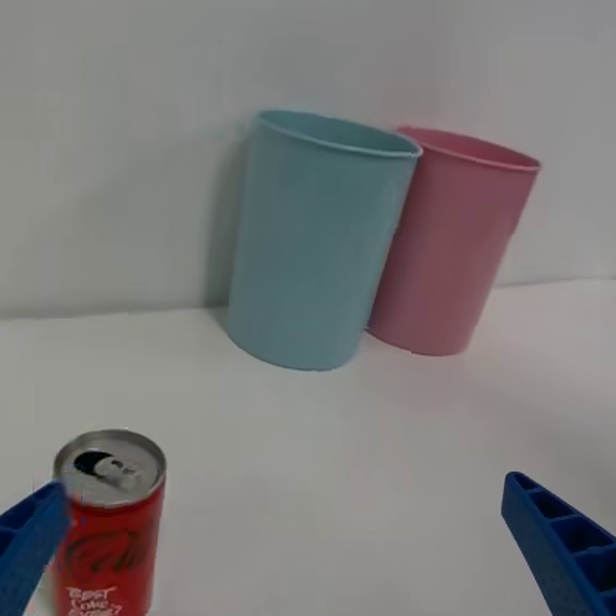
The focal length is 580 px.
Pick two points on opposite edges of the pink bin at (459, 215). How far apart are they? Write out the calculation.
Actual size ≈ 26.4 cm
Opposite edges: (426, 355), (472, 137)
Size in the image = √((472 − 426)² + (355 − 137)²) = 223 px
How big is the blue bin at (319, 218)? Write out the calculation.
Actual size ≈ 26.3 cm
Opposite edges: (267, 359), (344, 121)
Size in the image = √((344 − 267)² + (359 − 121)²) = 250 px
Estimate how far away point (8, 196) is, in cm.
51.9
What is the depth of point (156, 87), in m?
0.526
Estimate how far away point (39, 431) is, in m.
0.436
